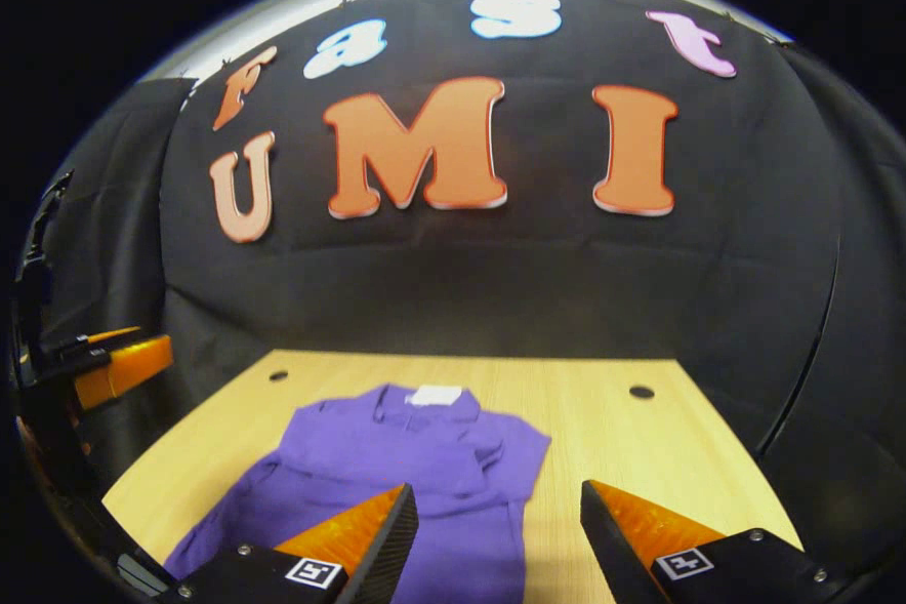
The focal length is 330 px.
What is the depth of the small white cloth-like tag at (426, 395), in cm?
64.7
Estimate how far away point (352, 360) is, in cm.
78.8
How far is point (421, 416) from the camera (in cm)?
55.4
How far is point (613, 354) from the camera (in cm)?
72.6
